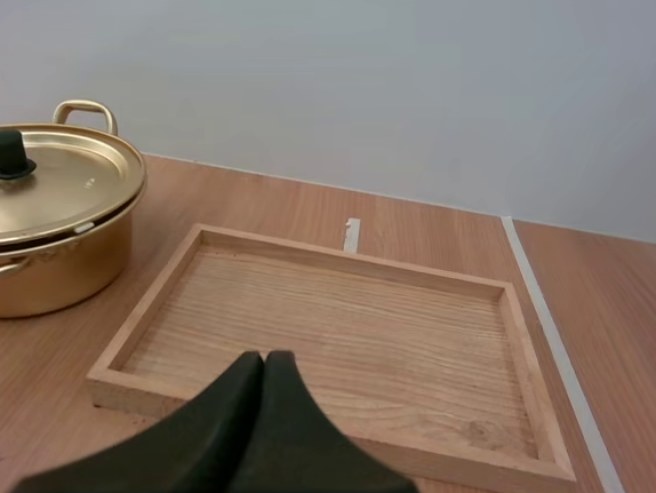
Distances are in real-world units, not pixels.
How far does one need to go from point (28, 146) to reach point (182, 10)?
7.39 inches

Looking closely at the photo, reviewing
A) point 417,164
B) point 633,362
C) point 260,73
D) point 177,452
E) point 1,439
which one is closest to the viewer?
point 177,452

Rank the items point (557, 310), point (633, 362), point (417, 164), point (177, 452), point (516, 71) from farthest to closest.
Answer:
point (417, 164) > point (516, 71) > point (557, 310) > point (633, 362) > point (177, 452)

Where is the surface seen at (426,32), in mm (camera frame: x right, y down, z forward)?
(88, -191, 397)

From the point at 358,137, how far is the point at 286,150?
7.9cm

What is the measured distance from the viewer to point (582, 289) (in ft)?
1.313

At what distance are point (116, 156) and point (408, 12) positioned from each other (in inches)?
10.88

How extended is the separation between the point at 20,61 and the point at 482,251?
0.515 meters

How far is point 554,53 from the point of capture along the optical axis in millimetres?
394

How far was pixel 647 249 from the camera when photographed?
1.561 ft

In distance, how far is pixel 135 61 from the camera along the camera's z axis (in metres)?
0.443

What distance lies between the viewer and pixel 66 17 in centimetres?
42.5

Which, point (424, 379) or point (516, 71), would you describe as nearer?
point (424, 379)

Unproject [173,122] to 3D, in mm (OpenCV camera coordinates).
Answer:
(-168, -134, 476)

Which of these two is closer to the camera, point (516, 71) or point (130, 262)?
point (130, 262)

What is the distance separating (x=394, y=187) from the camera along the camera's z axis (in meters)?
0.488

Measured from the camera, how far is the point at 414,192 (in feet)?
1.604

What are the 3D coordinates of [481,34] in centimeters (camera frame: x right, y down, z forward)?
(13.6, -18.7, 39.3)

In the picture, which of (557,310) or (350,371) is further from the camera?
(557,310)

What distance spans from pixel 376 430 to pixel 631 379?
21.1 centimetres

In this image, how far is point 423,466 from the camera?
0.764 feet

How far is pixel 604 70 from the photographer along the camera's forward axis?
39.7 centimetres

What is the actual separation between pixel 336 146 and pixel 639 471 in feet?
1.184
